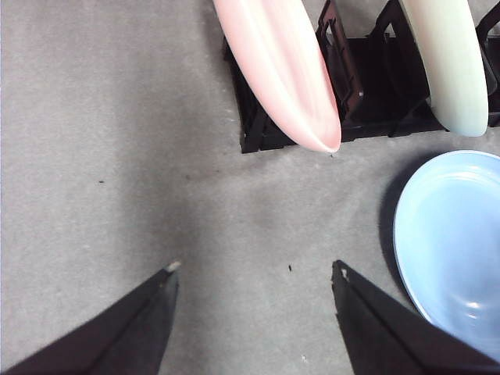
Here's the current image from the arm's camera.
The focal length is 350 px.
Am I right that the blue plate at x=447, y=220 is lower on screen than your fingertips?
no
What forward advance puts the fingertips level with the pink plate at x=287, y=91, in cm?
12.2 cm
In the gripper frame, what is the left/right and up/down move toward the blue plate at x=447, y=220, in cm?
right by 19.1 cm and down by 8.5 cm
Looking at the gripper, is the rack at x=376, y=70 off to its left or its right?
right
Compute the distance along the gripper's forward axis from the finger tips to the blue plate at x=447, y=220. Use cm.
21.8 cm
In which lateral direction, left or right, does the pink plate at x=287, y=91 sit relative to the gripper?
right
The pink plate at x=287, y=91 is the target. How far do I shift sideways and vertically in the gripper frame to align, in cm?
right by 1.8 cm and up by 5.0 cm
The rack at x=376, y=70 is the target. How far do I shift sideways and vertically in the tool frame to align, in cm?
right by 13.0 cm and up by 5.5 cm
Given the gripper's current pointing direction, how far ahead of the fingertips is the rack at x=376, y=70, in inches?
12.0 in
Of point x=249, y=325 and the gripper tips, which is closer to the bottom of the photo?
point x=249, y=325
